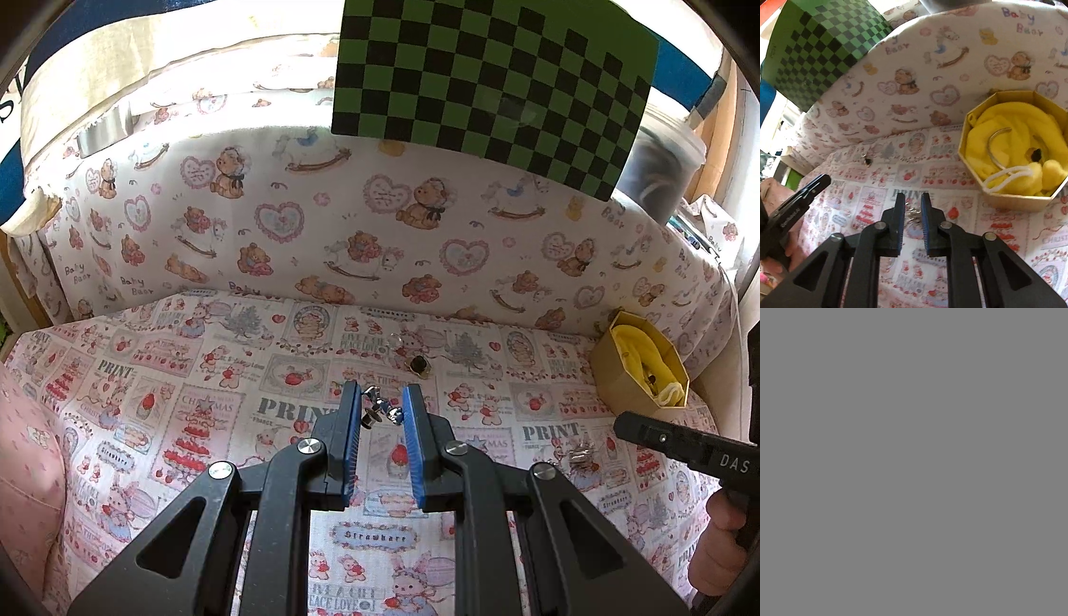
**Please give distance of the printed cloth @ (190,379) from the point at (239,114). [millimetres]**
200

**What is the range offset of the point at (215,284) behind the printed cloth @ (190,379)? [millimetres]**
57

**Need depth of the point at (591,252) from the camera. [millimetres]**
182

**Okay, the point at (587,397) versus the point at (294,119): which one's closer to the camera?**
point at (294,119)

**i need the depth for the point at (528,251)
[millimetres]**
190

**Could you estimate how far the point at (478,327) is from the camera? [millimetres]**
235

